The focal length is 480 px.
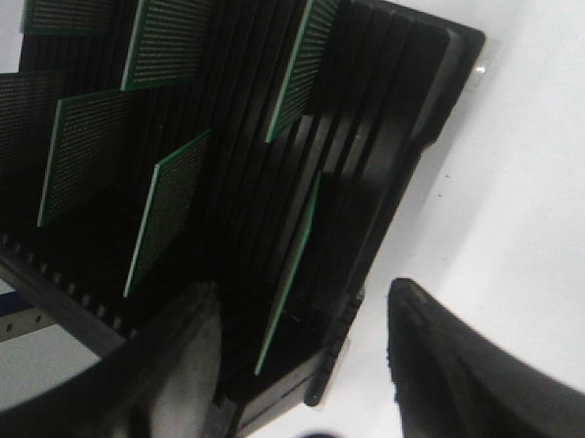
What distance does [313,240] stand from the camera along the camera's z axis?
0.236m

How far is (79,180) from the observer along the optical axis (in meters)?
0.242

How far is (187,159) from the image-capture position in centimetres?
22.3

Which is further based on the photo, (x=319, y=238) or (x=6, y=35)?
(x=6, y=35)

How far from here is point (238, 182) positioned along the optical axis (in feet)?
0.821

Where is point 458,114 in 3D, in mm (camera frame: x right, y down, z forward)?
(77, -49, 223)

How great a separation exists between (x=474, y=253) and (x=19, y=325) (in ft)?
2.441

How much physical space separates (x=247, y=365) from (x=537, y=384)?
14.5 cm

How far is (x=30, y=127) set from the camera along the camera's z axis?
0.855 ft

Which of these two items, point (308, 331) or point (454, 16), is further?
point (308, 331)

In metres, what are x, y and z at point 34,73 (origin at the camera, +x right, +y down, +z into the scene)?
(-0.136, -0.077, 0.255)

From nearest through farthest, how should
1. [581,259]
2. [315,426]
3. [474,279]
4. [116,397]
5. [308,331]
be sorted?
[116,397] < [581,259] < [474,279] < [308,331] < [315,426]

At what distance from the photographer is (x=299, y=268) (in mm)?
243

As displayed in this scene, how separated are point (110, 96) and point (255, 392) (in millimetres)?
157

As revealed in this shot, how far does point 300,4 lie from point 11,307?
2.336ft

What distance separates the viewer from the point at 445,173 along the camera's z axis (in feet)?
0.746

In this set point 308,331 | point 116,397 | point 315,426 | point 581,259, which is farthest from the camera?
point 315,426

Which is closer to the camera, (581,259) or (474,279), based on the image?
(581,259)

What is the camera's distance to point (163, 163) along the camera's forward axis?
0.190 metres

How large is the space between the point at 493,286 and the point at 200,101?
0.558ft

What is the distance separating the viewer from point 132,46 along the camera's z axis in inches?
7.15

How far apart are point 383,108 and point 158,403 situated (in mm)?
164

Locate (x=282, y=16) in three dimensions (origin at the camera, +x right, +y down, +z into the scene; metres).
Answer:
(-0.005, -0.096, 0.227)
